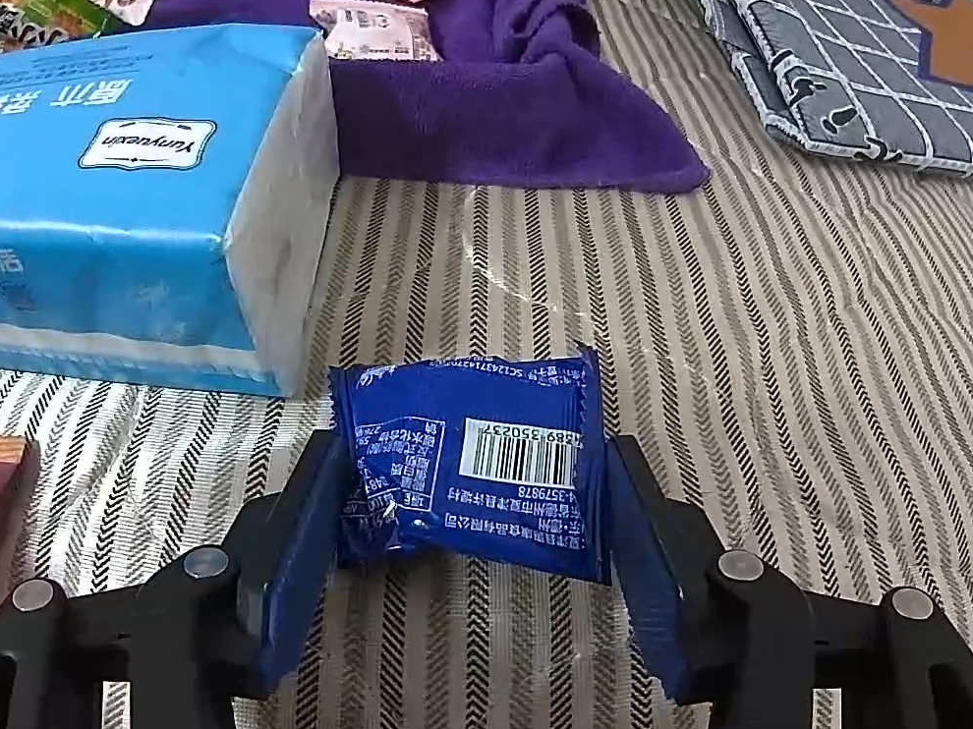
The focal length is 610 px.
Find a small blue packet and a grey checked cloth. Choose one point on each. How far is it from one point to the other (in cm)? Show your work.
Small blue packet: pixel (472, 471), depth ≈ 10.5 cm
Grey checked cloth: pixel (855, 19), depth ≈ 27.6 cm
Difference in the image plane ≈ 29.4 cm
Depth difference = 27.6 − 10.5 = 17.1 cm
Distance = √(difference in the image plane² + depth difference²) = √(29.4² + 17.1²) = 34.0 cm
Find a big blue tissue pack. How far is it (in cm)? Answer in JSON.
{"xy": [69, 205], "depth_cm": 9.4}
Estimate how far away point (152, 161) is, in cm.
10.1
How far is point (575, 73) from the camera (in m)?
0.176
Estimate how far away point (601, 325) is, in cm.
15.6
